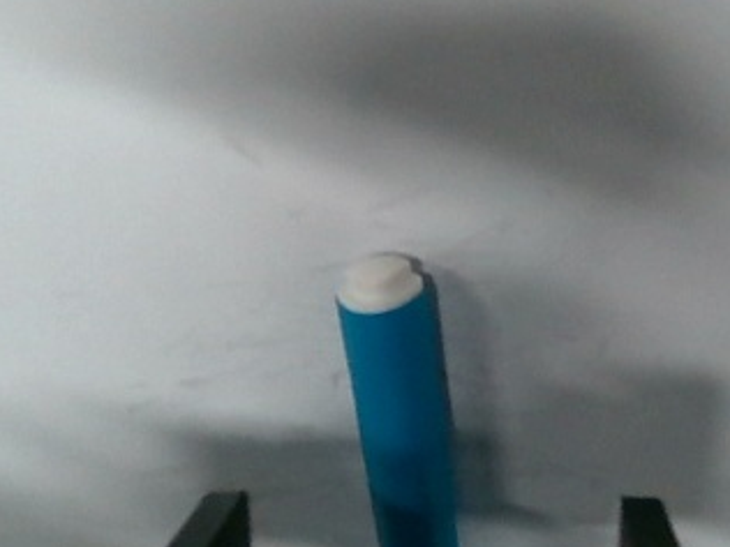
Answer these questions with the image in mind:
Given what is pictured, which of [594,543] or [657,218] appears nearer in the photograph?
[657,218]

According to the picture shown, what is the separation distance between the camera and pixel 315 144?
161 mm

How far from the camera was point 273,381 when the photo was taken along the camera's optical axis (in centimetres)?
18.0

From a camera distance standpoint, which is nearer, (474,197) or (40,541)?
(474,197)

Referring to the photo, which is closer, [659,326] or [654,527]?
[654,527]

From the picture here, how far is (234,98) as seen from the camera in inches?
6.31

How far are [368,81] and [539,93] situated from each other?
0.097 feet

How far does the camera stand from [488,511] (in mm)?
182

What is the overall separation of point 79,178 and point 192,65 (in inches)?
1.22

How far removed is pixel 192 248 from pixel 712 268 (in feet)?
0.31

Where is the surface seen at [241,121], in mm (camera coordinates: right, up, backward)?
(-21, 27, -162)

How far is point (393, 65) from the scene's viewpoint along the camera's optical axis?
153 mm

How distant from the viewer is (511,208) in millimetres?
158

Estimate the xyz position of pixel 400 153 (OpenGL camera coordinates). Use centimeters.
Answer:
(0.7, 2.1, -15.8)

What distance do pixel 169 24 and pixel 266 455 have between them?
0.09m

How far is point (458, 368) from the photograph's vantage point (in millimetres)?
172

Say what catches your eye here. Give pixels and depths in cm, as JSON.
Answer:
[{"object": "blue marker", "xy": [398, 490], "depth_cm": 16.9}]

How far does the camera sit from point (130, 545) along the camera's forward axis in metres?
0.20
